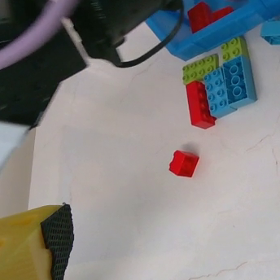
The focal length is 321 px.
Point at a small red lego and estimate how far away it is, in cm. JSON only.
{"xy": [183, 164], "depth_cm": 44.0}
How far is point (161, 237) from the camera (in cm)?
47.2
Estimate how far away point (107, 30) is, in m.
0.200
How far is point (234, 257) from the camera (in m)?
0.387
